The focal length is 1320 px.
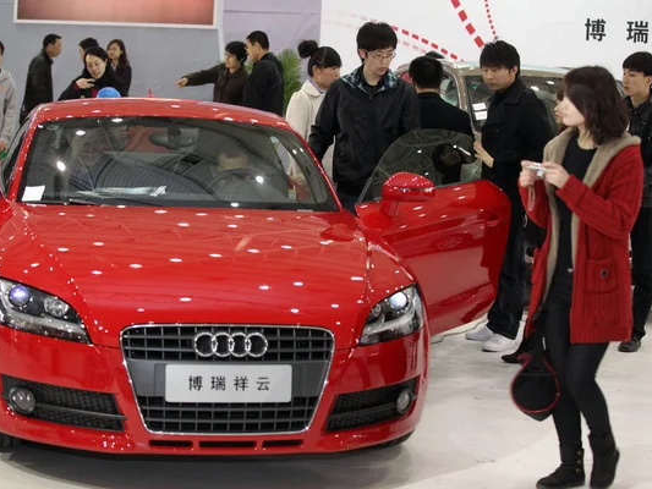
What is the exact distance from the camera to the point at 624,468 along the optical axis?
485cm

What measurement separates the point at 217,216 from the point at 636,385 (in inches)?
97.7

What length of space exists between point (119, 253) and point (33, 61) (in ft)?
27.3

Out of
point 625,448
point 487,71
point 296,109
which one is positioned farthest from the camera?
point 296,109

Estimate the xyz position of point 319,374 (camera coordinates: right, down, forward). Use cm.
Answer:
(-2, 41, 411)

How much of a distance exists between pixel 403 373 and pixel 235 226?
2.87 ft

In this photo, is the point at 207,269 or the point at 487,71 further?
the point at 487,71

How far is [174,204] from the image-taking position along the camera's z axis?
5.03m

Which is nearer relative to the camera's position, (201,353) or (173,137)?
(201,353)

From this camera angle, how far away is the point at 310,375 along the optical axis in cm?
410

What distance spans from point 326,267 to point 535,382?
2.59 ft

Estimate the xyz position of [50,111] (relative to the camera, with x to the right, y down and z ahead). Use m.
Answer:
(-1.16, -0.56, 5.53)

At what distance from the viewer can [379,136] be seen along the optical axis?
6702 mm

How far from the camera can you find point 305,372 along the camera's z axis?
410cm

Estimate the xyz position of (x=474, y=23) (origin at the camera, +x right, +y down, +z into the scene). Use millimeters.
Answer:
(1476, -2202, 13145)

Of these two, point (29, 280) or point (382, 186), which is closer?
point (29, 280)

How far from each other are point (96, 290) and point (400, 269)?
1.11m

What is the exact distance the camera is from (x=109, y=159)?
17.2ft

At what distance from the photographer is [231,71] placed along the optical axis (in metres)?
11.3

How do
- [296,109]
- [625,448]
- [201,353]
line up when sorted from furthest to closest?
1. [296,109]
2. [625,448]
3. [201,353]

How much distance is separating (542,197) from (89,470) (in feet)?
5.86

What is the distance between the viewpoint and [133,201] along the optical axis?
5033 millimetres

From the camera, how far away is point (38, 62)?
40.1 ft
